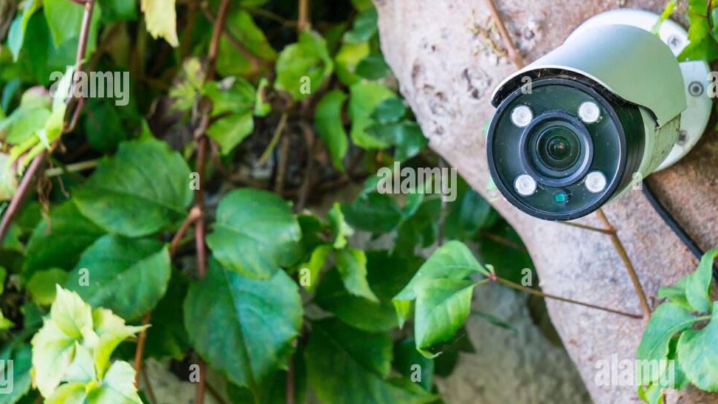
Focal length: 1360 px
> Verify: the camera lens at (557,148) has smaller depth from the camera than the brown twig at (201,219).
Yes.
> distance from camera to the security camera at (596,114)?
That's 56.7 centimeters.
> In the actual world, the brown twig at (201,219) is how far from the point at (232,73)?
approx 14.0 centimeters
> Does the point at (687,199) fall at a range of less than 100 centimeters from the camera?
Yes.
